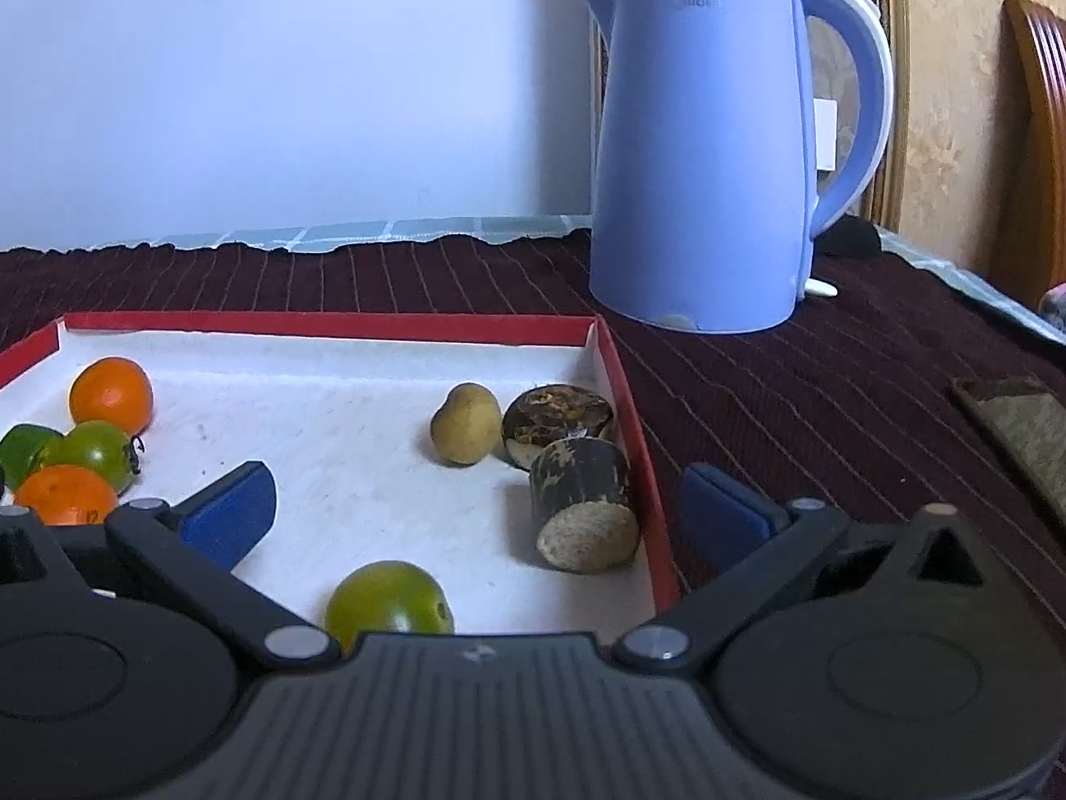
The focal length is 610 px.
An arm moving in from the image's left side grabs the first object it reaches horizontally. Which is it, the small tan round fruit @ column 467, row 425 or the blue electric kettle?
the small tan round fruit
Scanning the photo from the right edge inward, does the small tan round fruit @ column 467, row 425 show up later than the blue electric kettle?
yes
Placing ten identical items end to end, which would make the shorter row: ten of the blue electric kettle or the small tan round fruit @ column 467, row 425?
the small tan round fruit
If the picture were flipped upside down, would the small tan round fruit @ column 467, row 425 be above the blue electric kettle?
yes
With image rows numbered from the top starting at zero, is the row number of the blue electric kettle larger than that of the small tan round fruit @ column 467, row 425?
no
Adding atmospheric haze in post, where far objects fade toward gray, which of the small tan round fruit @ column 467, row 425 or the blue electric kettle would keep more of its original color?
the small tan round fruit
